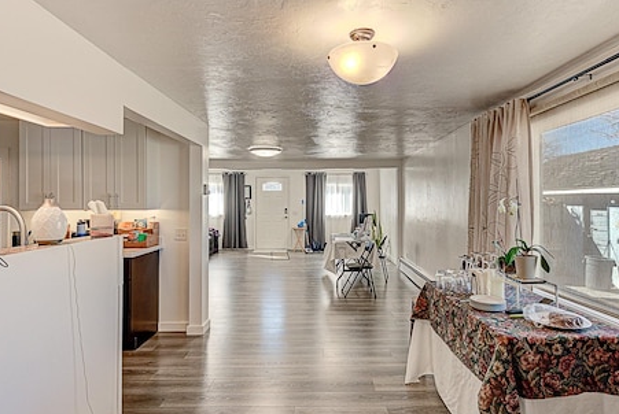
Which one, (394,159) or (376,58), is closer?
(376,58)

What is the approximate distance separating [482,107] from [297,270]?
561cm

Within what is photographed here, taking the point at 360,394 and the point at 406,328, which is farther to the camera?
the point at 406,328

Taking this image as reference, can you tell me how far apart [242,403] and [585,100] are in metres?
2.99

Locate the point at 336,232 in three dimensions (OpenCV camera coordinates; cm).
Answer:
(80, 70, 1217)

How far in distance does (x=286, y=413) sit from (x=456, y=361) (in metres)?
1.15

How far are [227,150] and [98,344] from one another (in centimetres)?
459

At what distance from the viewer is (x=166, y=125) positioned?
3.49 m

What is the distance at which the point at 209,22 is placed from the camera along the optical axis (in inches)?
79.2

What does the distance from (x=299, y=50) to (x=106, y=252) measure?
162 centimetres

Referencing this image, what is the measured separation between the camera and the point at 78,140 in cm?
433

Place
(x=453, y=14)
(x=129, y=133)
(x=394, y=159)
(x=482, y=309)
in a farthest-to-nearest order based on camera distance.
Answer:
(x=394, y=159)
(x=129, y=133)
(x=482, y=309)
(x=453, y=14)

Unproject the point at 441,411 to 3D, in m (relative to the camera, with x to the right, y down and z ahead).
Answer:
(0.87, 1.34, 2.82)

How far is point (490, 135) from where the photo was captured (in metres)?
3.63

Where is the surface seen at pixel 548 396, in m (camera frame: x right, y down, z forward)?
(1.10, 0.87, 1.95)

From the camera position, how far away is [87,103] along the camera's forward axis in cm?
227

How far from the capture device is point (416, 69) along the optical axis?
2.69 m

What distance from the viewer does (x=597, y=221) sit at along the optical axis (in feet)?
8.39

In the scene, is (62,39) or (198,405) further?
(198,405)

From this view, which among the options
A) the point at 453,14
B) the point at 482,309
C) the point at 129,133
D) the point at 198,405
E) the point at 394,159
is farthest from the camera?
the point at 394,159

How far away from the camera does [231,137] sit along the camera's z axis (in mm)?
5566

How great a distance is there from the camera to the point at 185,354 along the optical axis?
4.06m

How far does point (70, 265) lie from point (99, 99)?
2.91 feet
